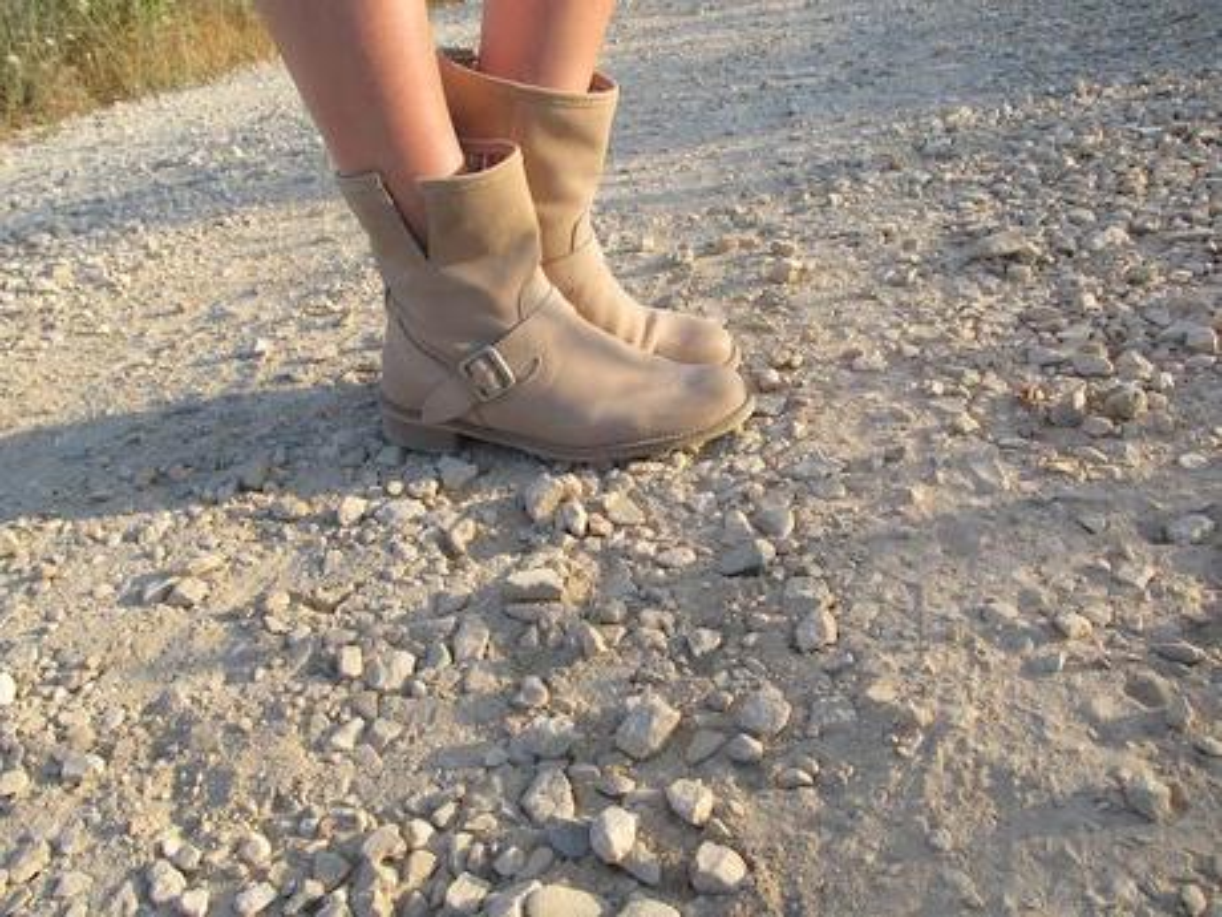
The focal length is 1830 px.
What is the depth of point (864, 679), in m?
1.104
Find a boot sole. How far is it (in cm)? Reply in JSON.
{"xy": [455, 431], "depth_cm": 134.5}
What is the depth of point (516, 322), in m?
1.293
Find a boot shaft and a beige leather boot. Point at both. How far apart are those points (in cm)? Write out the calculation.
Boot shaft: pixel (458, 251), depth ≈ 125.4 cm
Beige leather boot: pixel (514, 333), depth ≈ 129.4 cm
Difference across the image ≈ 6.5 cm
Depth difference = 129.4 - 125.4 = 4.0 cm
Straight-line distance = sqrt(difference across the image^2 + depth difference^2) = sqrt(6.5^2 + 4.0^2) = 7.6 cm
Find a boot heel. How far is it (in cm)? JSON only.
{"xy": [418, 437], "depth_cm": 135.8}
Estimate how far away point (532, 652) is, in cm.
116.7
